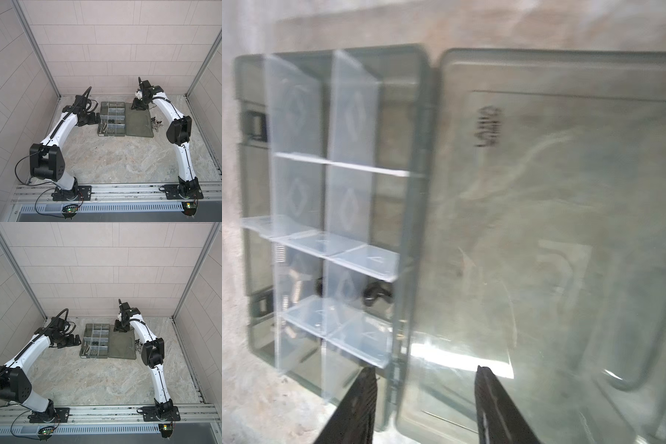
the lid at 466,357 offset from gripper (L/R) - right by 4 centimeters
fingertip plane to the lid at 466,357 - 10 centimeters
